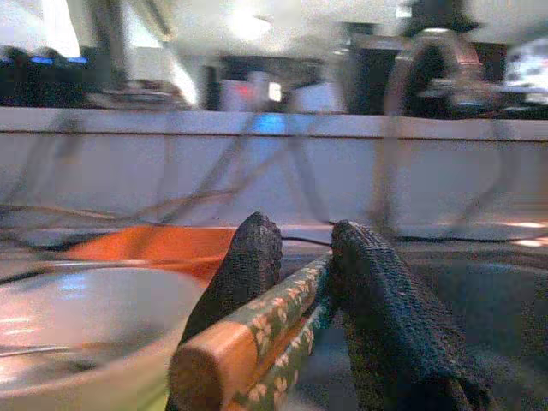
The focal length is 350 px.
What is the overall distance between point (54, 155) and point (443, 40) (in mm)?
586

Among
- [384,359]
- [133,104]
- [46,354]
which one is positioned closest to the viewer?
[384,359]

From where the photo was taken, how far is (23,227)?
0.56m

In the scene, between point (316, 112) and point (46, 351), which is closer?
point (46, 351)

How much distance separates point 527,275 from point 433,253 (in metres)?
0.14

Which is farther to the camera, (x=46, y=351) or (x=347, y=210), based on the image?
(x=347, y=210)

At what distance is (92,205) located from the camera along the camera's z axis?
57.0 cm

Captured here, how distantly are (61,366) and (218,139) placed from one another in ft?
1.33

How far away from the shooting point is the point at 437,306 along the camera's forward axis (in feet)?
0.21

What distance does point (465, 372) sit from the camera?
5.2 centimetres

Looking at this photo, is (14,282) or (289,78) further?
(289,78)

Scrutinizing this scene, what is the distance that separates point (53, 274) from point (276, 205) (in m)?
0.37

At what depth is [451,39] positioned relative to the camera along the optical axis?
1.303ft

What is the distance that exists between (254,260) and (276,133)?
1.675 feet

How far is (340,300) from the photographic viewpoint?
0.09 metres

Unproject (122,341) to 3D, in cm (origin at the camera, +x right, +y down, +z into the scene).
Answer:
(-11.3, 9.8, 25.0)

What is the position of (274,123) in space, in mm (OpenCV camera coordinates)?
(-6, -134, 566)

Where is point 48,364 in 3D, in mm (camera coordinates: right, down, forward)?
(-148, 102, 222)

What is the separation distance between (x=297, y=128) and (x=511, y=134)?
0.39m

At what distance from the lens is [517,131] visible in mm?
609

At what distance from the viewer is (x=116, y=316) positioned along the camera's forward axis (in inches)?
10.50

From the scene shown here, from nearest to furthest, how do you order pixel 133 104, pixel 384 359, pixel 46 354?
pixel 384 359 < pixel 46 354 < pixel 133 104

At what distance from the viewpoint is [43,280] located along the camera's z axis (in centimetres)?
26.3
